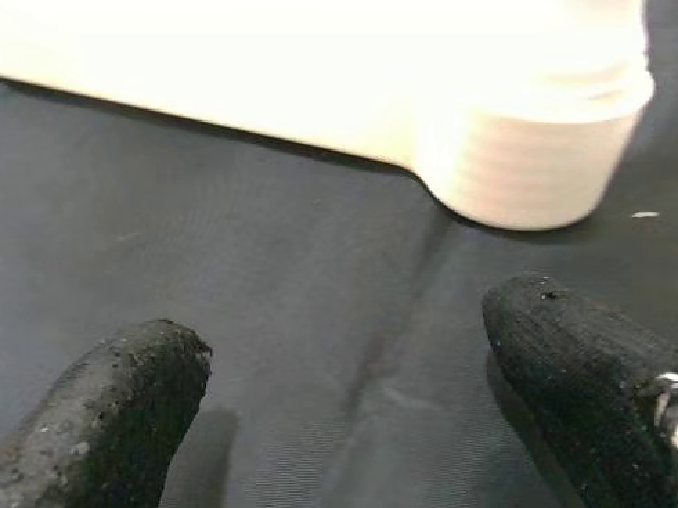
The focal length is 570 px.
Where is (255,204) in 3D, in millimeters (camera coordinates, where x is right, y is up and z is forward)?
(-25, 15, 175)

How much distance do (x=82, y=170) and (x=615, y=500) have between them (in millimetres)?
183

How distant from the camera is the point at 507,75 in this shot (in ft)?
0.438

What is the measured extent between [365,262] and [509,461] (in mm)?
64

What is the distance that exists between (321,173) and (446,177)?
0.042 meters

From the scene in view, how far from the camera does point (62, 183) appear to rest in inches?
7.50

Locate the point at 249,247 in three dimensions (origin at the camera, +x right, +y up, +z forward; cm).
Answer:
(-2.5, 0.2, 16.3)

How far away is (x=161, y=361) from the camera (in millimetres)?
83

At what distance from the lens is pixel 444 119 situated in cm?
14.9

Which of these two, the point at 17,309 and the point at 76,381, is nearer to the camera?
the point at 76,381

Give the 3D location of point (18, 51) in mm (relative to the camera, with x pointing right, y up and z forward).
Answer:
(-126, 80, 227)

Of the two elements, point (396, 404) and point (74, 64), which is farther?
point (74, 64)

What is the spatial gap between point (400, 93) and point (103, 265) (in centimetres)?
9.8

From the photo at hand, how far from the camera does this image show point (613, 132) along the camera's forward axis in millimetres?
137

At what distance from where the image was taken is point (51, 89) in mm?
234

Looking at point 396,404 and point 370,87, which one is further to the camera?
point 370,87

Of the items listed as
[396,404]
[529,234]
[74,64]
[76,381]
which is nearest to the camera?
[76,381]

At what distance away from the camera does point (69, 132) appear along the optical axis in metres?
0.211

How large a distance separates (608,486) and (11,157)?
21.0 cm

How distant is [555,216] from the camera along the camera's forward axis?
0.155 m

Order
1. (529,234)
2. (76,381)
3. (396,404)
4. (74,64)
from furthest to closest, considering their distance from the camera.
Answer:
(74,64), (529,234), (396,404), (76,381)

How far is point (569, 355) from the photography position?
0.078 metres

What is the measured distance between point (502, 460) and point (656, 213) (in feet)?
0.300
